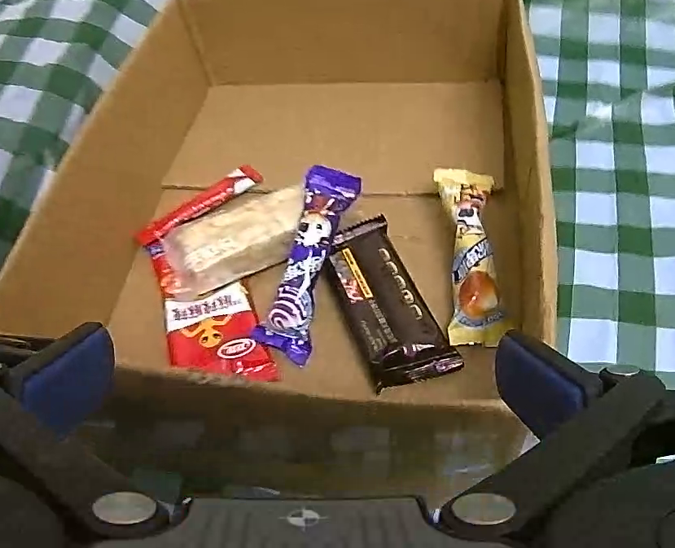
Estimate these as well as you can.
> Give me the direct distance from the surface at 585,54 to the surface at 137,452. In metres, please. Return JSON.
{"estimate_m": 0.499}
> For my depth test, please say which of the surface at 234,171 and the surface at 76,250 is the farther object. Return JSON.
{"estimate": "surface at 234,171"}
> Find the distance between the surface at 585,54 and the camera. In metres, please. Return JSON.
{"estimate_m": 0.513}
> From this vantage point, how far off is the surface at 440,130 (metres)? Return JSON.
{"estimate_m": 0.453}
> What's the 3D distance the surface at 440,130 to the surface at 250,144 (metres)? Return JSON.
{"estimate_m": 0.151}
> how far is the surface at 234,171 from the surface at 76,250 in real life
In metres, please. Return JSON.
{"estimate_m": 0.142}
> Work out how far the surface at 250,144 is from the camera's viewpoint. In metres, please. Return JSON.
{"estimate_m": 0.476}
